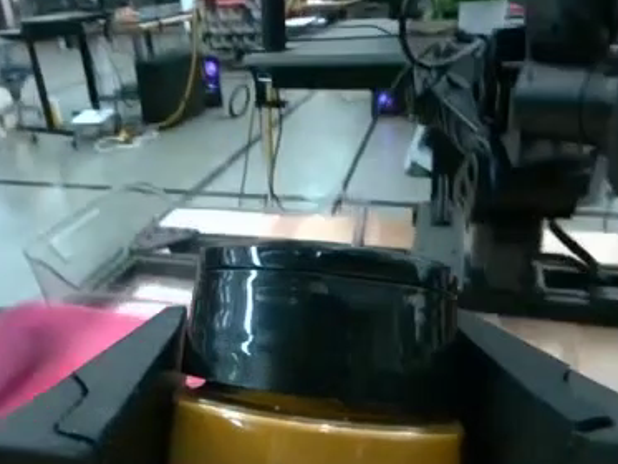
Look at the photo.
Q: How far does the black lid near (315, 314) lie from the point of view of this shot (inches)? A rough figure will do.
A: approximately 3 inches
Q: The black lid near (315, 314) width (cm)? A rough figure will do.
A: approximately 2 centimeters
